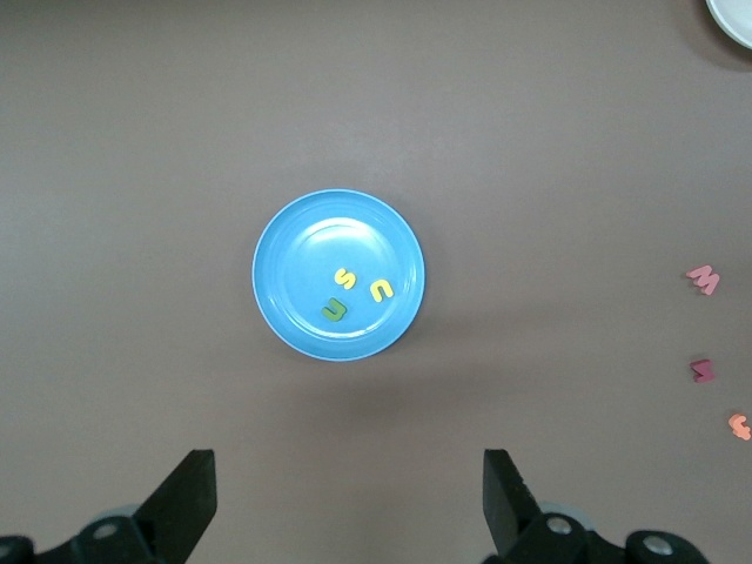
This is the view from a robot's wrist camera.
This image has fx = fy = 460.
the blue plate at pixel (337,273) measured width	19.9cm
